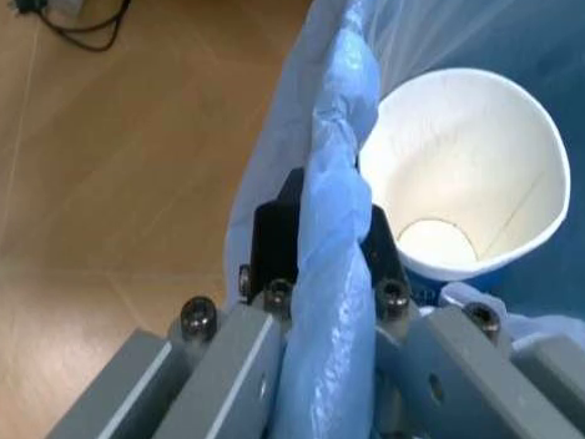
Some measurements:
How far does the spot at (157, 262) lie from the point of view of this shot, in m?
0.822 m, roughly.
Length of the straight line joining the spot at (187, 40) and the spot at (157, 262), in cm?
It comes to 40.8 cm.
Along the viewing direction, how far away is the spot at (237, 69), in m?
0.968 m or so.
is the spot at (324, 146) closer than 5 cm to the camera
nope
